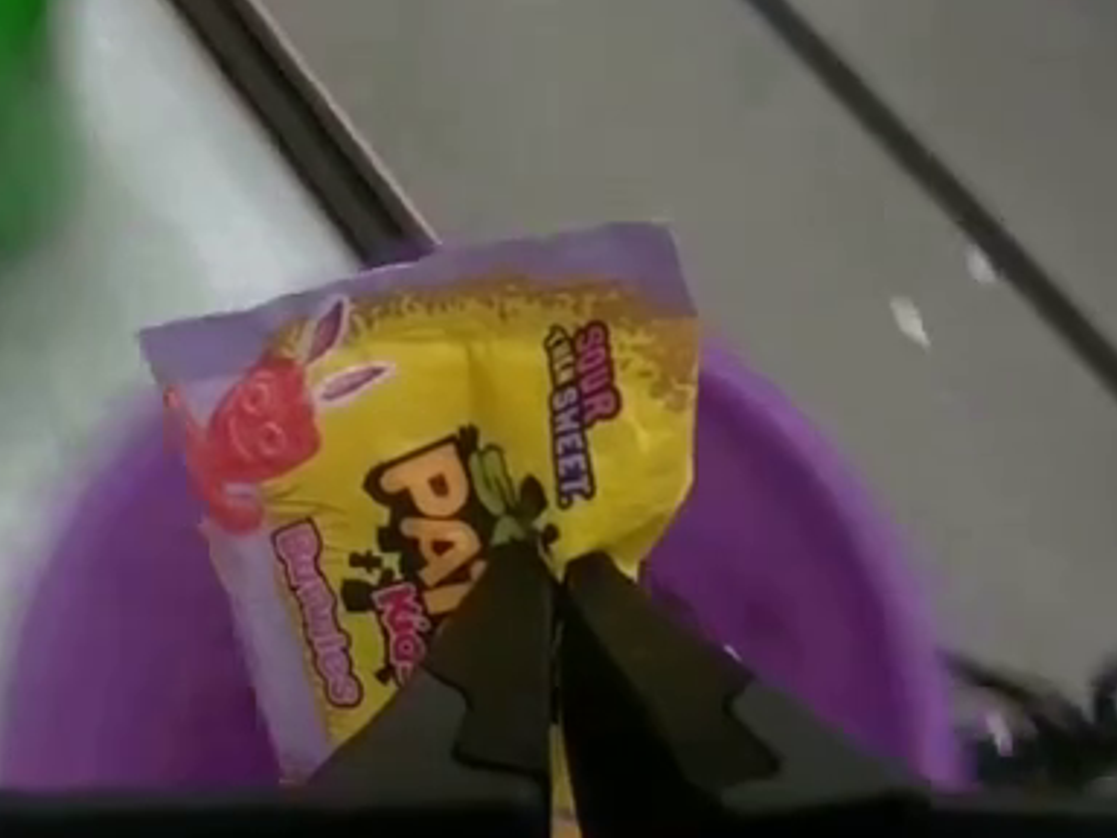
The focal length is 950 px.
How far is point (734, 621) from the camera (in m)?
0.227
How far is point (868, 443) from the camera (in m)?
1.292
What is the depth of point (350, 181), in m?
0.343
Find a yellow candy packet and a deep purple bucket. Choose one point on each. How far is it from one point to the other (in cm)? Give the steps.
Yellow candy packet: at (429, 414), depth: about 10.9 cm
Deep purple bucket: at (126, 699), depth: about 17.1 cm
Gap across the image: about 7.7 cm
Depth gap = 17.1 - 10.9 = 6.2 cm
Distance = sqrt(gap across the image^2 + depth gap^2) = sqrt(7.7^2 + 6.2^2) = 9.9 cm
